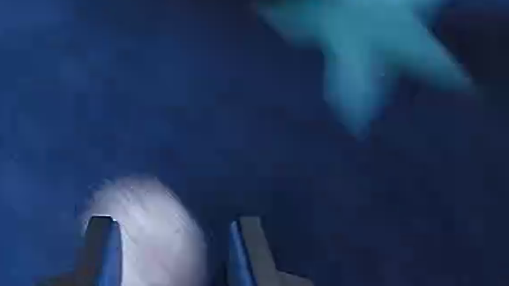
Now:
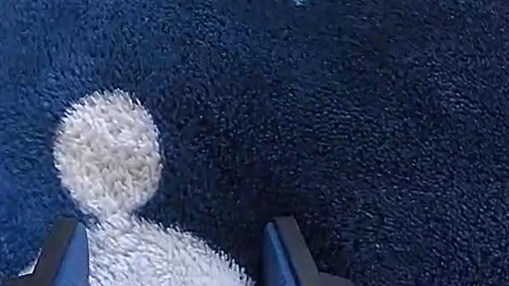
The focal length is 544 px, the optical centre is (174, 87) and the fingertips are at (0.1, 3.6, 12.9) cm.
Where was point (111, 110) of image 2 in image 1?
[145, 196]
